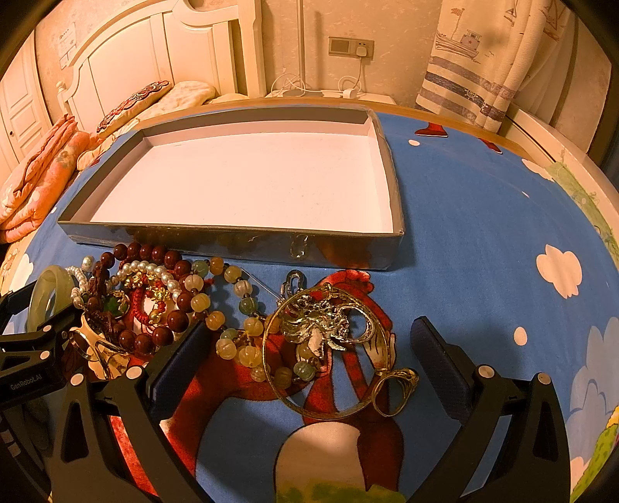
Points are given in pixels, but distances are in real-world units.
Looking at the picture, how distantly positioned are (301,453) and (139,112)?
1.021 m

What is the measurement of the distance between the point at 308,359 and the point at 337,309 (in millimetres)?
28

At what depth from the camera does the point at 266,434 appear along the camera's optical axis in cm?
8.3

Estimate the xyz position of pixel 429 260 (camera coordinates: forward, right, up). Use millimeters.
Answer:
(136, 73, -3)

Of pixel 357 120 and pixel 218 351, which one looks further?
pixel 357 120

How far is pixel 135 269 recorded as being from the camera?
0.121m

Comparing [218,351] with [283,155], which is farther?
[283,155]

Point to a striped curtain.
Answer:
(476, 70)

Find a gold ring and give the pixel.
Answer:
(395,387)

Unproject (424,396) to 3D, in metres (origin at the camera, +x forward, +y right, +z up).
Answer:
(0.091, 0.054, -0.067)

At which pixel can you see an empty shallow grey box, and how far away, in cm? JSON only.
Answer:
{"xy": [232, 236], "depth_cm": 11.7}

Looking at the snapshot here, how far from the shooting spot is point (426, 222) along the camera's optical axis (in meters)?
0.155

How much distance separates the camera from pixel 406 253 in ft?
0.458

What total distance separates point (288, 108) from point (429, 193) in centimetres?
16.1

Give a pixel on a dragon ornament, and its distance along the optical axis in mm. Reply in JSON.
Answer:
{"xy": [325, 348], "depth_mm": 108}

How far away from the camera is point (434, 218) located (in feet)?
0.517

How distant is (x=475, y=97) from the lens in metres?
0.442

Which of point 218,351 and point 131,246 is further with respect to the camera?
point 131,246

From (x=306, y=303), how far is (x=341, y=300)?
0.019 m

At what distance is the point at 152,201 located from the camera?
0.570ft

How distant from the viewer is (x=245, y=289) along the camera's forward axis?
12.1 centimetres
